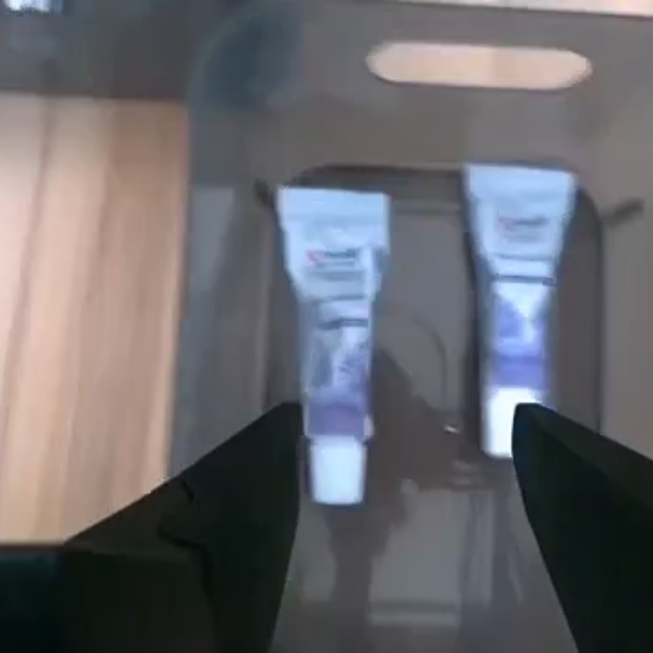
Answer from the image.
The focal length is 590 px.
After applying np.flipud to the image, which would appear higher, the white cap near [336, 452] or the small white toothpaste tube near [336, 220]? the white cap
Picture a shutter sliding down over the image from the top. Which gets covered first: the white cap near [336, 452] or the small white toothpaste tube near [336, 220]? the small white toothpaste tube
